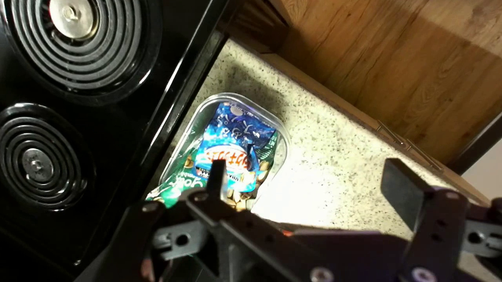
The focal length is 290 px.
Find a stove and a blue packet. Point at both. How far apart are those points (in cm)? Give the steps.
Stove: pixel (107, 60), depth: about 37.0 cm
Blue packet: pixel (237, 133), depth: about 34.8 cm
Difference in the image plane: about 19.4 cm
Depth difference = 37.0 - 34.8 = 2.2 cm
Total distance = sqrt(difference in the image plane^2 + depth difference^2) = sqrt(19.4^2 + 2.2^2) = 19.5 cm
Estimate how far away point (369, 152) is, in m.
0.408
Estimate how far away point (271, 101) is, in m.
0.411
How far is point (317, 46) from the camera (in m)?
1.165
